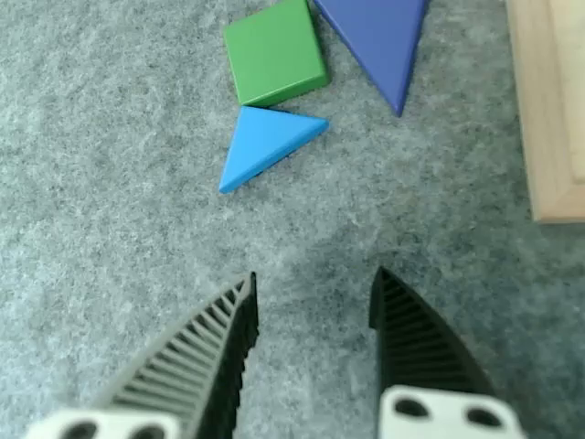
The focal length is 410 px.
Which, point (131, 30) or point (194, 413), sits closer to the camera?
point (194, 413)

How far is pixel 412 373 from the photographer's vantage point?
8.4cm

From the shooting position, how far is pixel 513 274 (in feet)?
0.42

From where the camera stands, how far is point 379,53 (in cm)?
14.4

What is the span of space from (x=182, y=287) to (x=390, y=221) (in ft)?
0.26

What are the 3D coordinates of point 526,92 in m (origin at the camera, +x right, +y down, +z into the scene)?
(0.073, -0.040, 0.129)

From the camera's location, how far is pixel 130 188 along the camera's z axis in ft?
0.55

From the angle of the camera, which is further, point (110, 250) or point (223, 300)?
point (110, 250)

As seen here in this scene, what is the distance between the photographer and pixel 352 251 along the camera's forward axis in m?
0.14

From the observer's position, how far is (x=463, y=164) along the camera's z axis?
0.14 meters

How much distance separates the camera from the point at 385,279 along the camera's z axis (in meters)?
0.12

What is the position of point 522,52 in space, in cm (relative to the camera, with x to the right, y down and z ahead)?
(7.2, -5.3, 13.0)

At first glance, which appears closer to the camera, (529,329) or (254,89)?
(529,329)

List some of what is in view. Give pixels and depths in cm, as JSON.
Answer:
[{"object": "light blue triangle", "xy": [263, 143], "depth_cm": 14.8}, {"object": "green square", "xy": [276, 51], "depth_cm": 15.1}]

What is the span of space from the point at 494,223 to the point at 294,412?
90mm

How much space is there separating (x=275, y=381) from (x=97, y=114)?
0.13 metres

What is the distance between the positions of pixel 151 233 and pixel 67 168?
2.02 inches

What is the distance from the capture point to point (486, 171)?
0.448ft
